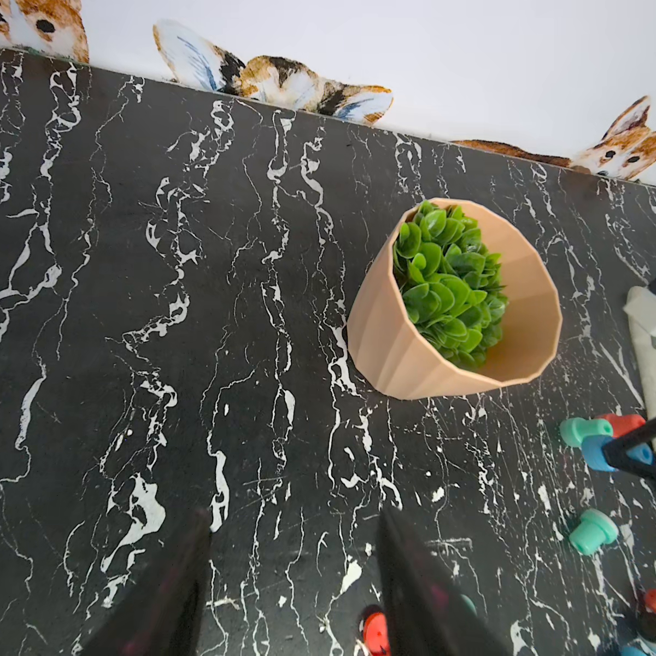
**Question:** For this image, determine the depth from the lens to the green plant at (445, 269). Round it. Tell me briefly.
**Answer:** It's 0.24 metres away.

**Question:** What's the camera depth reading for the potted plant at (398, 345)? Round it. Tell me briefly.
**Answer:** It's roughly 0.25 metres from the lens.

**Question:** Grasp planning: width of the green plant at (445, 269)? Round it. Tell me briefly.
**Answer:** Roughly 0.10 metres.

